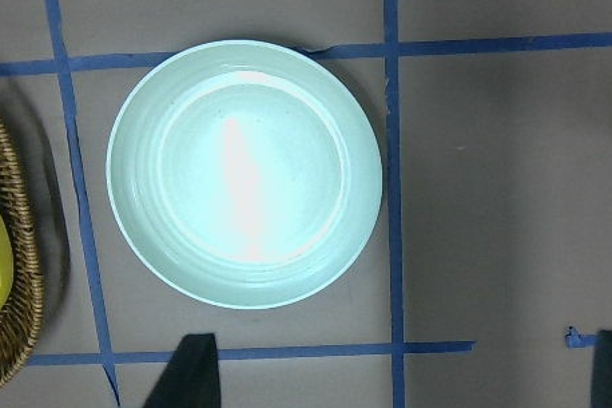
**Q: in the tool frame, how should the end effector translate to align with the plate @ (243, 163)?
(1) right by 10.4 cm; up by 0.0 cm
(2) left by 10.4 cm; up by 0.0 cm**
2

**How far should I advance the hand so its fingertips are level with the plate @ (243, 163)?
(1) 30.8 cm
(2) 12.9 cm
(3) 19.9 cm**
1

